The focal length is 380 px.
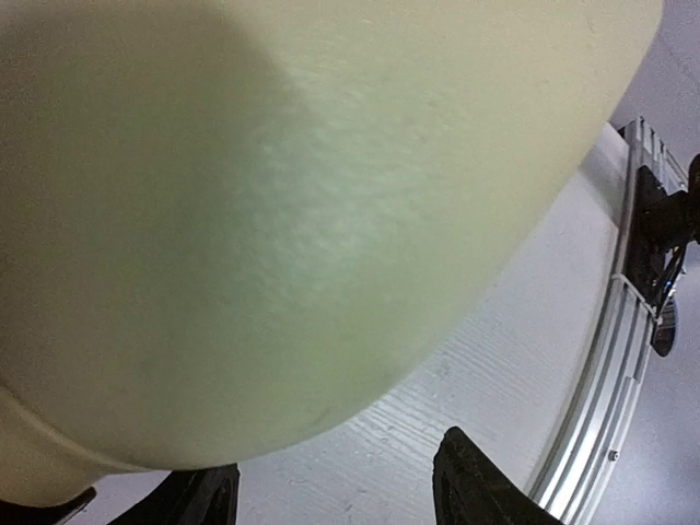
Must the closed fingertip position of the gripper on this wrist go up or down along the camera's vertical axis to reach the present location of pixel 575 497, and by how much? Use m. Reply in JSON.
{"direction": "down", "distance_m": 0.170}

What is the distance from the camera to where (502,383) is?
27.0 cm

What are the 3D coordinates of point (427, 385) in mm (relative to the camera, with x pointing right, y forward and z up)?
(62, 254, -93)

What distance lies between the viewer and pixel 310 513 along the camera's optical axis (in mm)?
210

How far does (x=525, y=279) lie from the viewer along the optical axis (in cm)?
30.1

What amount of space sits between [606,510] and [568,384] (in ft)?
0.522

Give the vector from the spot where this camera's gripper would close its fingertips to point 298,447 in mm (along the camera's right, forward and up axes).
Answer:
(-27, 128, -72)

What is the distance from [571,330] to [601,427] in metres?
0.104

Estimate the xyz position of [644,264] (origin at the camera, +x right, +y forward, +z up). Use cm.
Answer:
(35.1, 33.3, -0.8)

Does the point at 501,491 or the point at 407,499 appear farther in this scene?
the point at 407,499

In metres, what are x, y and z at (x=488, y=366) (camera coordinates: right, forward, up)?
(0.116, 0.270, -0.086)

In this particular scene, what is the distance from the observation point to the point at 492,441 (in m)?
0.255

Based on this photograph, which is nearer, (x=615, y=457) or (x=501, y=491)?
(x=501, y=491)

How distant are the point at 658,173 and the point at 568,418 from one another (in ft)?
1.314

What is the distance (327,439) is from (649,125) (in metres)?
0.604

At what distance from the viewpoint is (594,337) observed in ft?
1.004

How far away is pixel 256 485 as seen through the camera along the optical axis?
0.681ft

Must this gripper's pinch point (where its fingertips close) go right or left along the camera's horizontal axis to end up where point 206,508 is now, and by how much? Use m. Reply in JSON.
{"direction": "left", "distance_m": 0.031}

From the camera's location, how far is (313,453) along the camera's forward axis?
22.2cm

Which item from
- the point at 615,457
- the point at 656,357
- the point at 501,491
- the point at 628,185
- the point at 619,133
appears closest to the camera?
the point at 501,491

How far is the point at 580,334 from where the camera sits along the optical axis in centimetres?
30.4

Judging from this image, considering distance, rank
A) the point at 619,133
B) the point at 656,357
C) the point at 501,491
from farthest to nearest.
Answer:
the point at 619,133
the point at 656,357
the point at 501,491

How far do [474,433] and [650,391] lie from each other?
10.05 inches

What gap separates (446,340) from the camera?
26.7cm

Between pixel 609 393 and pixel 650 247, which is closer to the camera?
pixel 609 393

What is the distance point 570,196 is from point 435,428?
27.8 cm

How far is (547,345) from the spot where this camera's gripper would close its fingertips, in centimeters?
27.1
